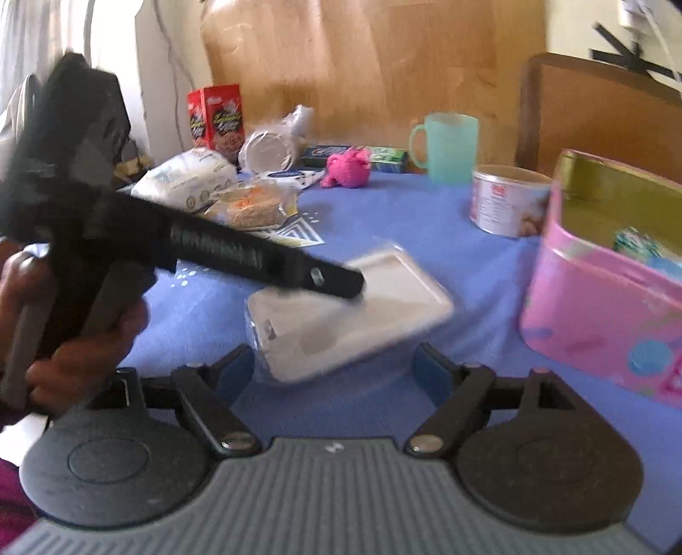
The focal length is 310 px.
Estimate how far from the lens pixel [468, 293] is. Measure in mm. about 204 mm
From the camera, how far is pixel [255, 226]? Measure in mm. about 319 mm
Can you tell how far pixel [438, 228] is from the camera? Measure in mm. about 302 mm
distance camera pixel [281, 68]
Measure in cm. about 60.9 cm
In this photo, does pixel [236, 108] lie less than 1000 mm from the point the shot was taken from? yes
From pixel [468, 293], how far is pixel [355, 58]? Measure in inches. about 21.2 in
